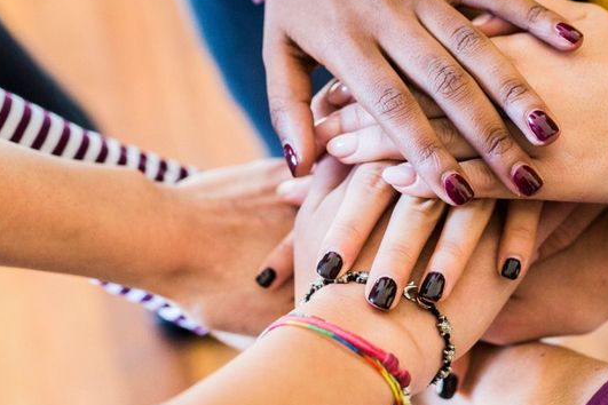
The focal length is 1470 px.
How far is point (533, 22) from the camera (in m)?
0.656
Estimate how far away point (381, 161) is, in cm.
66.8
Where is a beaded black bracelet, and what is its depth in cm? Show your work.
Position in the image: (423, 304)
Edges: (317, 277), (458, 376)
Apparent span = √((458 − 317)² + (376 − 277)²) = 172 px
True span ≈ 7.5 cm
Distance = focal length × true span ÷ apparent span = 1470 × 7.5 ÷ 172 = 64.1 cm
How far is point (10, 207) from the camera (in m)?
0.607
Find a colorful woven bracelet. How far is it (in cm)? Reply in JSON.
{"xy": [366, 356], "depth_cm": 57.4}
